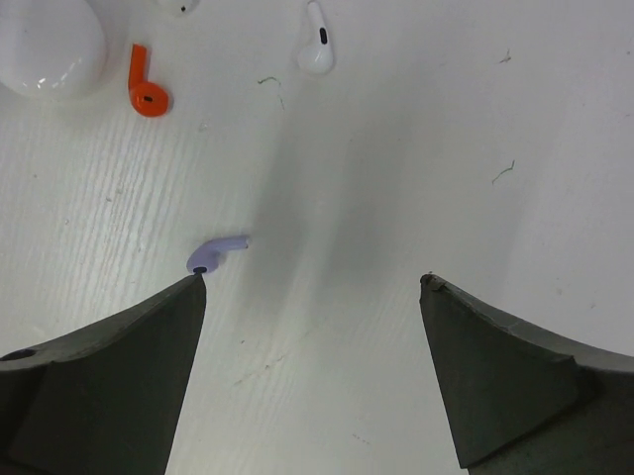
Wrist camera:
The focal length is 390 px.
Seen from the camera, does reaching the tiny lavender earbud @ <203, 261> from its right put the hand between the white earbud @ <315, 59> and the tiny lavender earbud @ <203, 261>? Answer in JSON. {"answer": "yes"}
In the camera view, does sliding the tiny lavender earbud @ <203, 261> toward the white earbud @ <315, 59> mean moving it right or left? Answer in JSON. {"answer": "right"}
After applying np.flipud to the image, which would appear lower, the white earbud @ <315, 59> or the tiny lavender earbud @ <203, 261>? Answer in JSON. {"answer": "the white earbud"}
